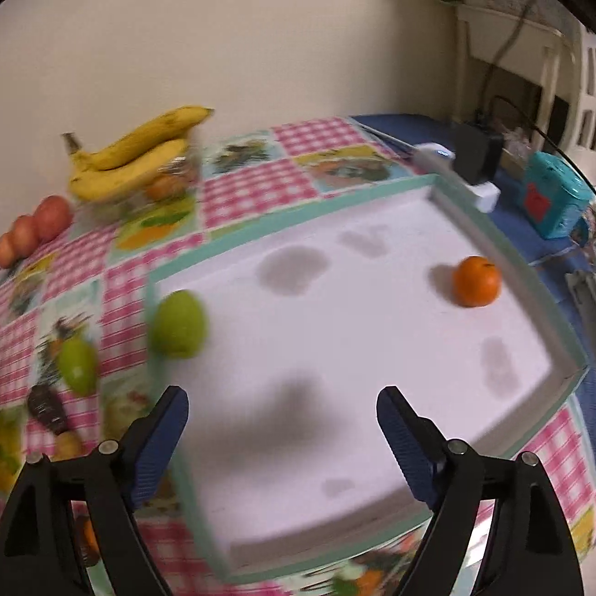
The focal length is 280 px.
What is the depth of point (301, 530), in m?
0.131
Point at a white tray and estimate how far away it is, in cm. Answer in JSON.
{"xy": [331, 309], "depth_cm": 20.2}
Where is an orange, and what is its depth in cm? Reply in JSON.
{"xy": [476, 278], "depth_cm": 16.2}
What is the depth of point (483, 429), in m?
0.139
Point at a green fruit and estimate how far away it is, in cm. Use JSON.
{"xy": [178, 329], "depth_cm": 17.3}
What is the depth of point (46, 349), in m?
0.233
